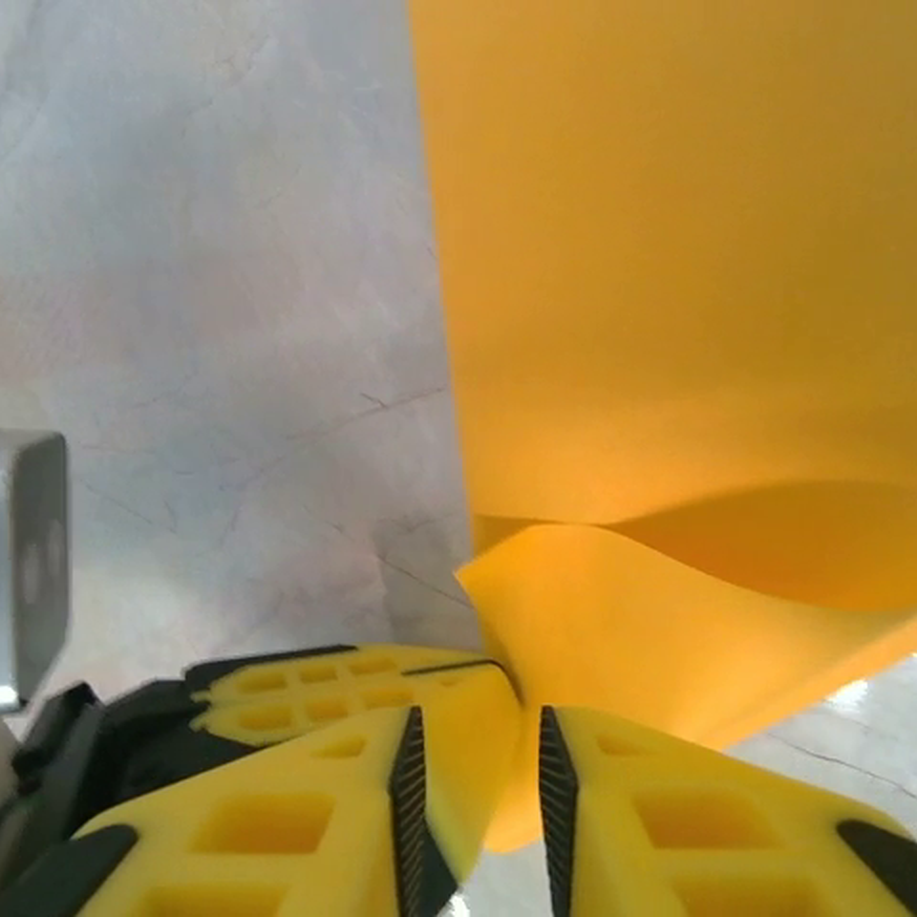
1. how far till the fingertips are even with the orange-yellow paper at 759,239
46 mm
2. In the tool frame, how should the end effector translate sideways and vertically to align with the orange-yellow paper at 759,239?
Right: 41 mm; up: 53 mm
